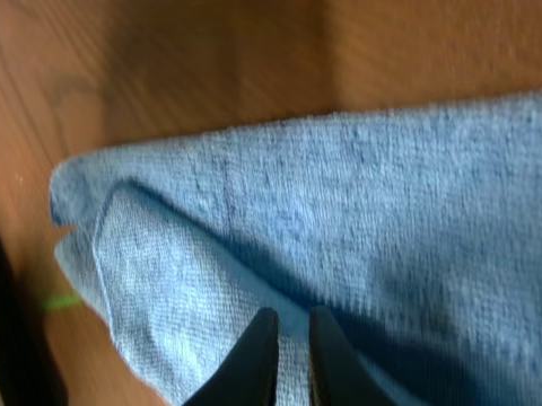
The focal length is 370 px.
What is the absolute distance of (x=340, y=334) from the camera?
0.247ft

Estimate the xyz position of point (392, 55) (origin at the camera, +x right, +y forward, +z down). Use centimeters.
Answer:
(4.0, 11.7, -4.8)

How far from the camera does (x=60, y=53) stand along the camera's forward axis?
27.6cm

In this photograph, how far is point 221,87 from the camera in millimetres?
167

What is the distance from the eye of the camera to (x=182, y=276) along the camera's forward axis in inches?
5.94

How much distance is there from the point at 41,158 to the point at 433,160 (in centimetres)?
29.6

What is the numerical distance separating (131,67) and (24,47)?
176 millimetres

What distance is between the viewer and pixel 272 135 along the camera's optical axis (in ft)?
0.45

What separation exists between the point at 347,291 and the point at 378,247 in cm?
1.8

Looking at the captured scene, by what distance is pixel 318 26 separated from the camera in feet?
0.44

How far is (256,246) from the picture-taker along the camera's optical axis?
13.9 cm

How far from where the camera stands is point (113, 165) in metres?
0.20

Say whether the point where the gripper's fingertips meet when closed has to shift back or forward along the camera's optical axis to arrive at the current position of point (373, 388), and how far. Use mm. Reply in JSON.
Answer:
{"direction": "back", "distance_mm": 39}

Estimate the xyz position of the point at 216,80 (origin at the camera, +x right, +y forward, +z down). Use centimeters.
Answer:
(-2.5, 17.0, -5.6)

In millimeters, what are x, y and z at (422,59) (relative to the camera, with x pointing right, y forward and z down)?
(47, 111, -45)

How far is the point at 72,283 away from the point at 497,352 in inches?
8.47

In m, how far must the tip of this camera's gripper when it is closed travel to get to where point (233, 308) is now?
0.04

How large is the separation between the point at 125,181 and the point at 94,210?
3.5 cm

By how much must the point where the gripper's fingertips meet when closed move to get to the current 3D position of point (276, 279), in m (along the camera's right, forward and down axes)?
(-0.003, 0.039, -0.007)

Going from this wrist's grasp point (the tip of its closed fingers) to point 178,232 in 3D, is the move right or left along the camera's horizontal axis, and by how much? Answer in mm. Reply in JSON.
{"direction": "left", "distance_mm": 44}

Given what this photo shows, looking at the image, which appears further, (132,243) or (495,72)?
(132,243)

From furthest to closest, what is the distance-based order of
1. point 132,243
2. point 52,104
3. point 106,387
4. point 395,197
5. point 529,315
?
point 52,104 > point 106,387 > point 132,243 > point 395,197 > point 529,315

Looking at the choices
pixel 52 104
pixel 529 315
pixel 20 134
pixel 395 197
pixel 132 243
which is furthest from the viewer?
pixel 20 134

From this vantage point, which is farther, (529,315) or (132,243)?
(132,243)

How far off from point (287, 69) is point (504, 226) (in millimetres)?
96

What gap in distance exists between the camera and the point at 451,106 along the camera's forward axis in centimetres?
9.9

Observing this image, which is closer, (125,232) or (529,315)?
(529,315)
